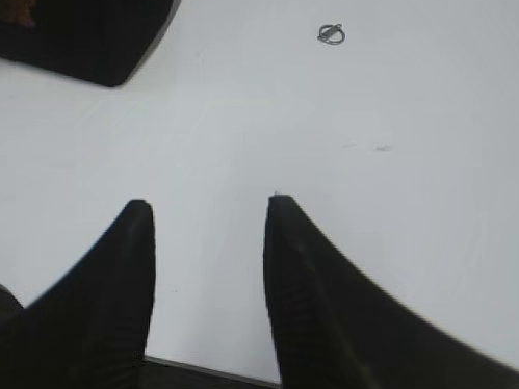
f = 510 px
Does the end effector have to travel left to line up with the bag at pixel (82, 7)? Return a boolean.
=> true
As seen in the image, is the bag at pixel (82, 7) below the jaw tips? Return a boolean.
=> false
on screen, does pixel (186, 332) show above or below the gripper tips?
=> below
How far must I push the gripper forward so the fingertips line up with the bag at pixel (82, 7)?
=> 27.1 centimeters
